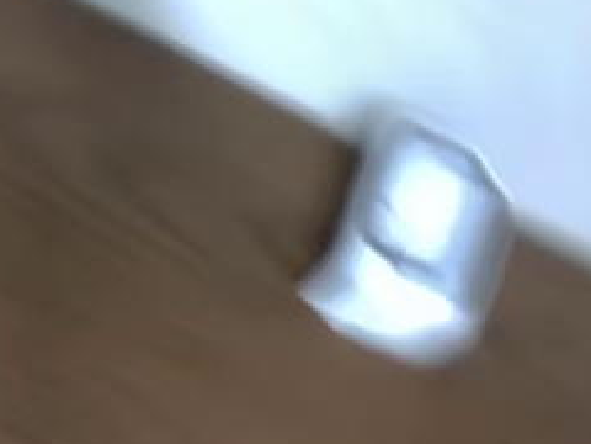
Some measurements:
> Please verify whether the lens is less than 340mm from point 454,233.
No.
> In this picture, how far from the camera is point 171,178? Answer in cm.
52cm.
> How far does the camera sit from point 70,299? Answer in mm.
460mm.
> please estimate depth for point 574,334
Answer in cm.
65cm.
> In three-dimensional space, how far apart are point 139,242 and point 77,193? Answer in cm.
5cm.
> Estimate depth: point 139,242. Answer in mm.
494mm.
